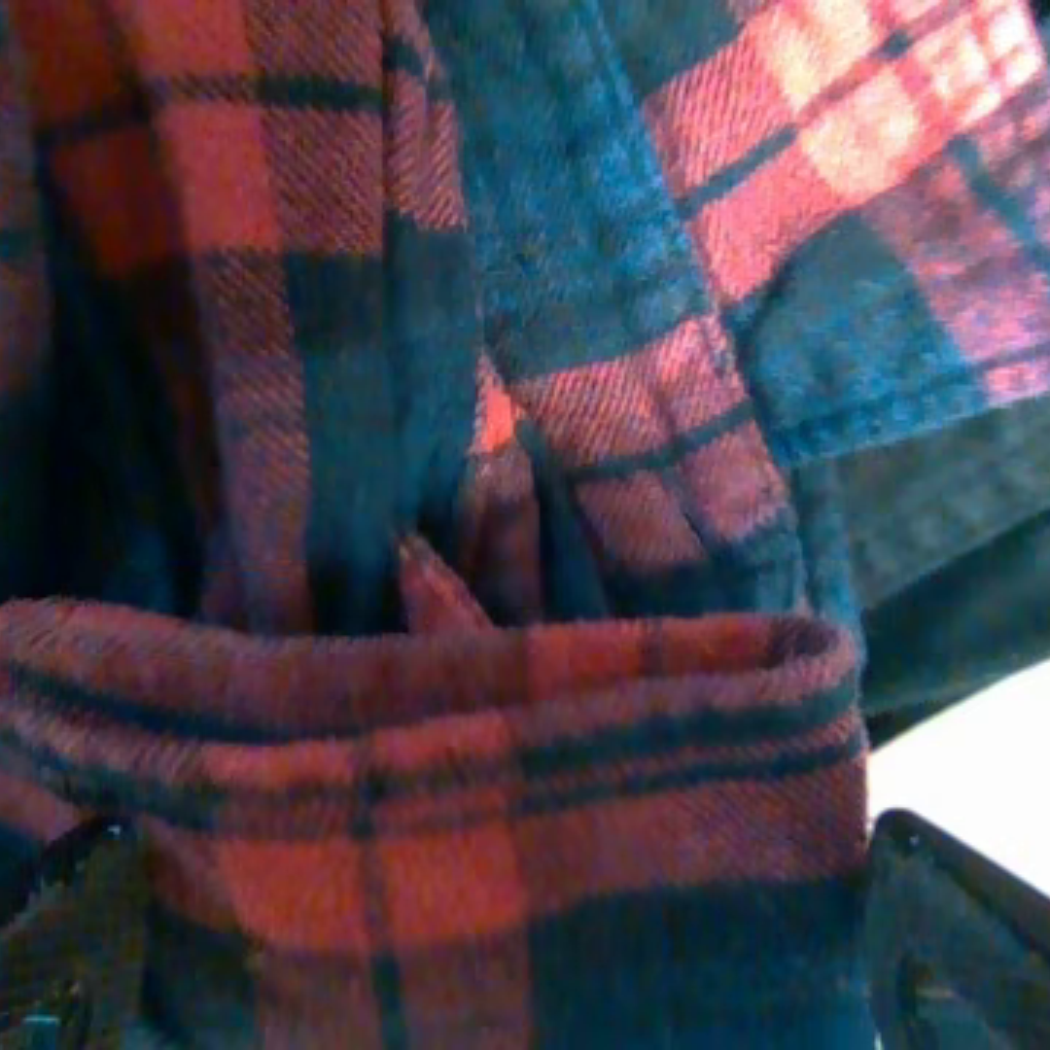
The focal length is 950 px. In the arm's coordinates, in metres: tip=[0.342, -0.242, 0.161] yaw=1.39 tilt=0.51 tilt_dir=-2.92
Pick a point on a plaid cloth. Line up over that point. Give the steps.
Plaid cloth: at (389, 608)
Where the gripper would land: (473, 862)
Offset right in the image: about -0.012 m
Offset up in the image: about 0.025 m
Image right, in the arm's axes = (cos(yaw), sin(yaw)) = (cos(1.39), sin(1.39)) = (0.180, 0.984)
Image up, in the arm's axes = (-sin(yaw), cos(yaw)) = (-0.984, 0.180)
Move = offset right * image right + offset up * image up = -0.012 * (0.180, 0.984) + 0.025 * (-0.984, 0.180) = (-0.027, -0.007) m
New position = tip + move = (0.342, -0.242) + (-0.027, -0.007) = (0.315, -0.249) m
Distance to move = sqrt((-0.027)^2 + (-0.007)^2) = 0.028 m
Already lined up (within 0.02 m)? 0.028 >= 0.02, so no
